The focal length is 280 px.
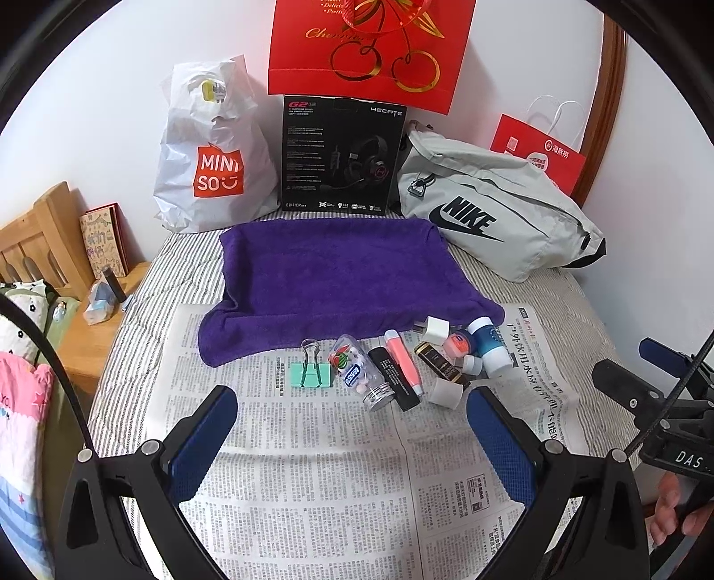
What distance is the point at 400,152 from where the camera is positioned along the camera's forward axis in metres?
0.462

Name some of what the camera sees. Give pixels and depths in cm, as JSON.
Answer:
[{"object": "purple towel", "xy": [339, 272], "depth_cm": 40.0}]

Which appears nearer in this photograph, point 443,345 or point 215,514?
point 215,514

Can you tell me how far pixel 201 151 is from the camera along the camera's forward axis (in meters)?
0.329

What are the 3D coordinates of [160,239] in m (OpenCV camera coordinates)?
(-0.527, -0.192, 0.601)

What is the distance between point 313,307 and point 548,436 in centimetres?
35.1

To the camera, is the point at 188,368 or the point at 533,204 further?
the point at 533,204

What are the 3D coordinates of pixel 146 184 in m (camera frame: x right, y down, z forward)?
(-0.507, -0.308, 0.479)

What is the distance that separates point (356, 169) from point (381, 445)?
446 mm

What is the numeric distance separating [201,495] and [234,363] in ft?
0.498

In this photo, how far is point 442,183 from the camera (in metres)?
0.452

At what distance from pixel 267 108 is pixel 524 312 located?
0.569 meters

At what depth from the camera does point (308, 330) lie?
0.995ft

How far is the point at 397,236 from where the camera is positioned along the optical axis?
18.32 inches

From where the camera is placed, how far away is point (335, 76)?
0.316 meters

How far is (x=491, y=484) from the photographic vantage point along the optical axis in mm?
213

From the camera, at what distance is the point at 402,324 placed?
33.4 cm

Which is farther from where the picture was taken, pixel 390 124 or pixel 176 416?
pixel 390 124
